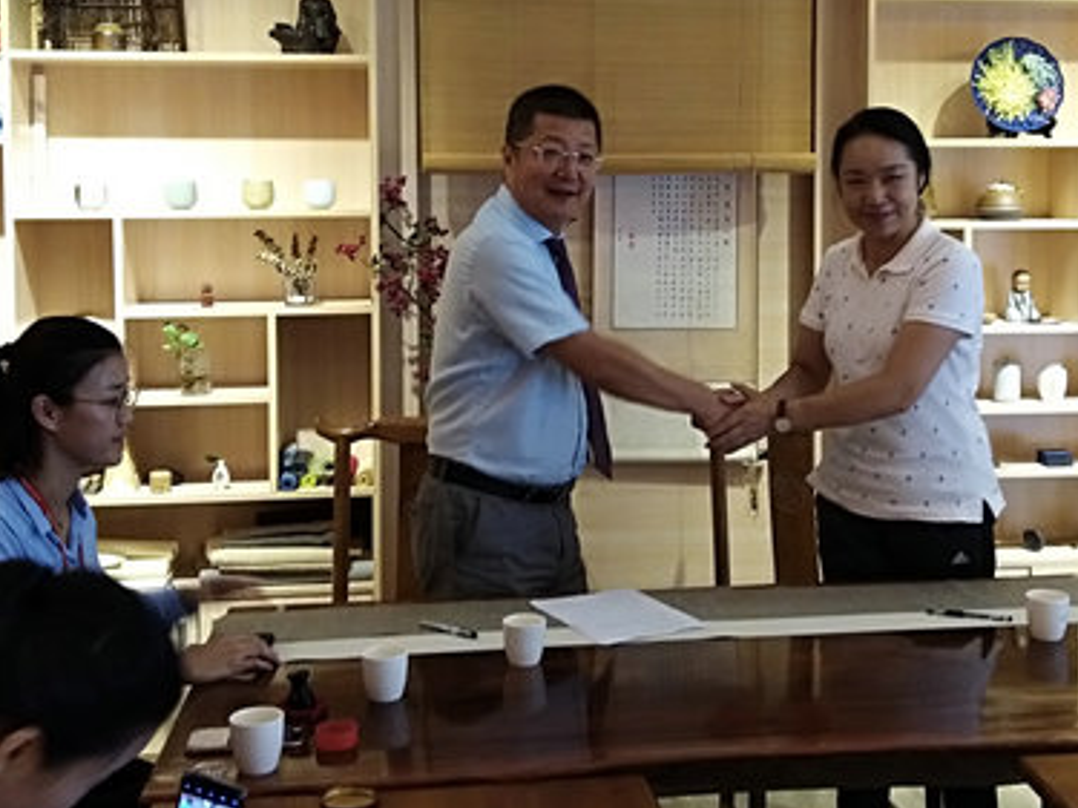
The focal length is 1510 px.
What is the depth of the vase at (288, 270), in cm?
382.3
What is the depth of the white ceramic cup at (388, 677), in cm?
231.5
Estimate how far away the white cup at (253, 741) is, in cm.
205.7
